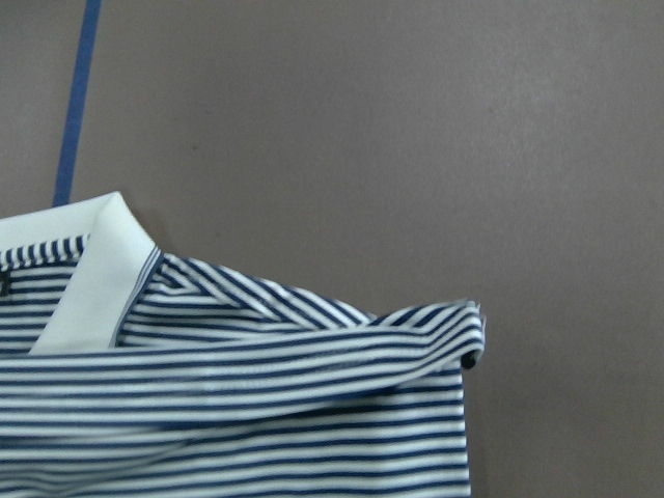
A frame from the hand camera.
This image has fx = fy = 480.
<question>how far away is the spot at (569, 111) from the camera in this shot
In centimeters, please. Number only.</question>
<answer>22.8</answer>
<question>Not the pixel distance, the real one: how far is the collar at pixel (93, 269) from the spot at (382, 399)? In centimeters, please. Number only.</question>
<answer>15.2</answer>
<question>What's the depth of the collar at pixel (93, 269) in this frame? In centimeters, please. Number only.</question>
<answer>23.6</answer>
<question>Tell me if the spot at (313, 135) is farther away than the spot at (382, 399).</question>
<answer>yep</answer>
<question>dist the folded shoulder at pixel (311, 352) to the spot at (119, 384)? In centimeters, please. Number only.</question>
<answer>8.7</answer>
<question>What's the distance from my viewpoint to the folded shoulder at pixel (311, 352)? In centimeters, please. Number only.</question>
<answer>20.4</answer>
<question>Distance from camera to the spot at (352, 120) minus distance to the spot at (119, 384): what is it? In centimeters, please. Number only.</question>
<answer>3.2</answer>
